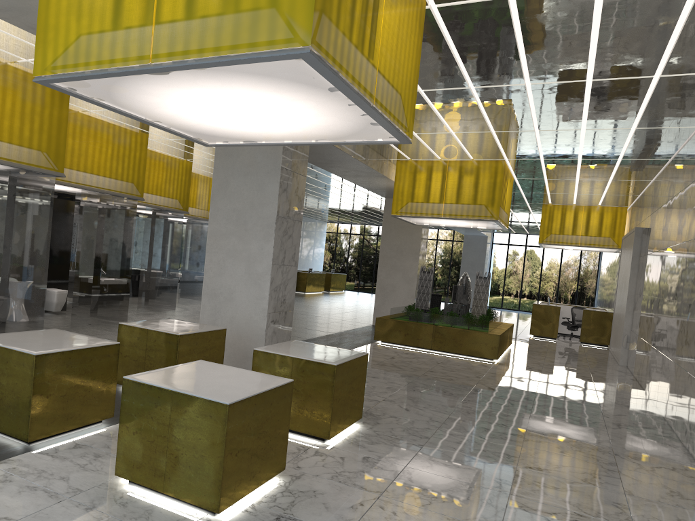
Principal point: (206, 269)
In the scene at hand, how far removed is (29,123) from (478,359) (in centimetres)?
1429

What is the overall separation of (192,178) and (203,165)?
235cm

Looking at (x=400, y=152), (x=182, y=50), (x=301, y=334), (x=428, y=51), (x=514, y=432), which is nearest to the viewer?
(x=182, y=50)

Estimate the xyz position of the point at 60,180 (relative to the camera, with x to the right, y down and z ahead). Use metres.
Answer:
(-3.77, -2.31, 14.99)

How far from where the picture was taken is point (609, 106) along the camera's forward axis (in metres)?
10.8

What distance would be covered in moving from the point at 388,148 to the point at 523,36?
337 inches

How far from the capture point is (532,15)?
736cm

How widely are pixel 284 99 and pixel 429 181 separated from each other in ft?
43.9

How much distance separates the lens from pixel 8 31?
9759 mm

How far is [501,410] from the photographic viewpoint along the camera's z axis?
439 inches

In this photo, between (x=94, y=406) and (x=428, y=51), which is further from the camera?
(x=428, y=51)

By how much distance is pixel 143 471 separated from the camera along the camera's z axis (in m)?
5.90

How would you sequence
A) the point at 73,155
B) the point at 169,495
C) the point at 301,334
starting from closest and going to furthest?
the point at 169,495
the point at 73,155
the point at 301,334

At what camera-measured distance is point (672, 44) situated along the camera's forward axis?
7939 millimetres

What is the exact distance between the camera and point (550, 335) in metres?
25.2

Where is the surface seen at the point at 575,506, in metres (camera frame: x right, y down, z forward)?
(4.25, 2.74, 6.69)

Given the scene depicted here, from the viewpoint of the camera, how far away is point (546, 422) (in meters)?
10.5

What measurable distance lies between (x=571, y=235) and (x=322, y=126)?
2311 cm

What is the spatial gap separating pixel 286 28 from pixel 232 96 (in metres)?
1.50

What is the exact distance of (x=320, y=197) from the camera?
1248 inches

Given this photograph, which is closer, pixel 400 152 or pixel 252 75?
pixel 252 75

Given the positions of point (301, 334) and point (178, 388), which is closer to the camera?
point (178, 388)

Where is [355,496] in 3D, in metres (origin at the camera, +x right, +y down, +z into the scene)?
(1.64, 2.51, 6.39)
